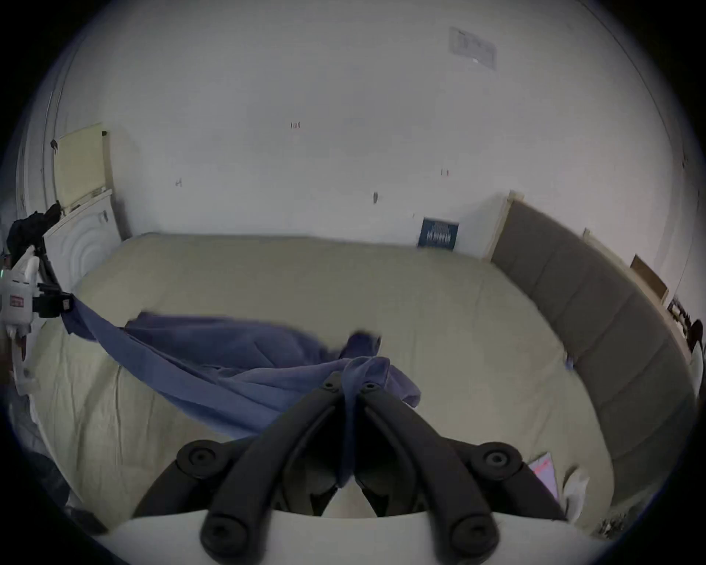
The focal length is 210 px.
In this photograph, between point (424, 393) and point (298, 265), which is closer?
point (424, 393)

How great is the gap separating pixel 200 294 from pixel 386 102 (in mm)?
900

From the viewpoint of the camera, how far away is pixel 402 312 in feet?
1.676

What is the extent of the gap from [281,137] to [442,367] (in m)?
0.916

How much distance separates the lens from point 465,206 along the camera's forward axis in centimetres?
80.7

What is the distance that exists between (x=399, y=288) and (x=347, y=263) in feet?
0.657

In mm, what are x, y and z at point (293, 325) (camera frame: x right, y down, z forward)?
(-132, 95, 447)

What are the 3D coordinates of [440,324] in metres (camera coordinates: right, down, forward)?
(0.216, 0.102, 0.482)

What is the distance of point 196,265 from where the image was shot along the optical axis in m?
0.609

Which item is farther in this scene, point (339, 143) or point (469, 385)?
point (339, 143)

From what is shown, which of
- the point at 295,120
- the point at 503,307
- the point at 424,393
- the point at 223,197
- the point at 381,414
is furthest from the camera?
the point at 223,197

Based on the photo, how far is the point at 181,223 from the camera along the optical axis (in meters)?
0.840

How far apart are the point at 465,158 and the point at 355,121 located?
470mm

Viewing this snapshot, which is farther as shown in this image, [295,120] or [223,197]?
[223,197]

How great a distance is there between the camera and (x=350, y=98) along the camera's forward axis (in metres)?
0.575

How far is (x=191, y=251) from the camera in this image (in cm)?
69.4

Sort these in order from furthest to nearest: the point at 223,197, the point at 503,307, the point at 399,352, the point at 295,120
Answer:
the point at 223,197
the point at 295,120
the point at 503,307
the point at 399,352

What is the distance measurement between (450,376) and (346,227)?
27.86 inches

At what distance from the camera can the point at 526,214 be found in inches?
23.38

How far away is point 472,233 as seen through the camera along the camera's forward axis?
2.885ft

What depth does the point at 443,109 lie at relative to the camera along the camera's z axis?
1.897 ft

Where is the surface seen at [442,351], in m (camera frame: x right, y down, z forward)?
(0.194, 0.148, 0.412)

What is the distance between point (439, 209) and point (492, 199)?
0.925 ft
